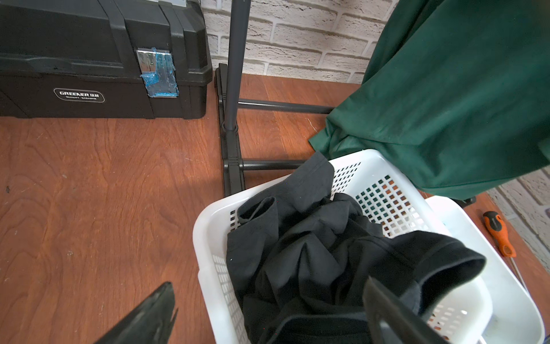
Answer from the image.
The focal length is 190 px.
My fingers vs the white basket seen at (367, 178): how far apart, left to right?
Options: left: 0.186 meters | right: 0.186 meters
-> right: 0.186 meters
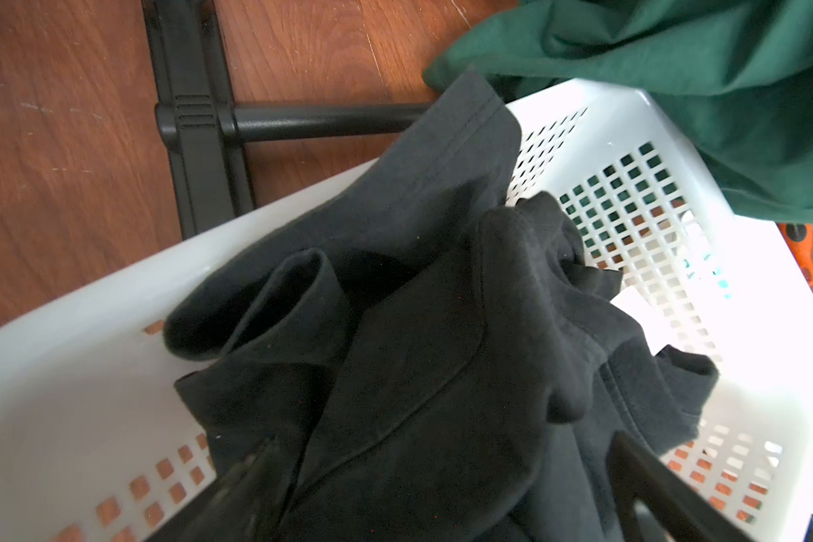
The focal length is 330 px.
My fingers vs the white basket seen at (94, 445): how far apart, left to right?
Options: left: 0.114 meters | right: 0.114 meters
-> left: 0.114 meters
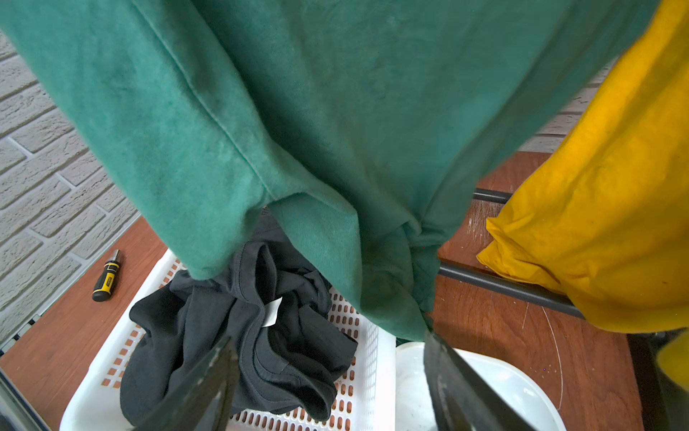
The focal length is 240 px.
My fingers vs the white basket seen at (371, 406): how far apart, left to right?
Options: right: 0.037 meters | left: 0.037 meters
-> right: 0.037 meters
